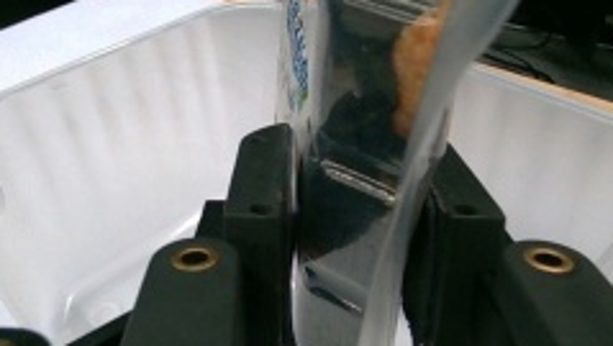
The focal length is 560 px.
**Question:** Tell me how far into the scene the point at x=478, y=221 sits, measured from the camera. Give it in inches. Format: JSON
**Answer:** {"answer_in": 3.0}

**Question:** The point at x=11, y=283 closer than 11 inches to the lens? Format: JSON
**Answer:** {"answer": true}

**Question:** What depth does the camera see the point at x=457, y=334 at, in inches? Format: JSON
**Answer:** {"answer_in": 3.2}

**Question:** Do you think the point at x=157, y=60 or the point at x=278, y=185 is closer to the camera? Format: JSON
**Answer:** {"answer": "point at x=278, y=185"}

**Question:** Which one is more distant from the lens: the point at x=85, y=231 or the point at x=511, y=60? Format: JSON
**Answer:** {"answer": "point at x=511, y=60"}

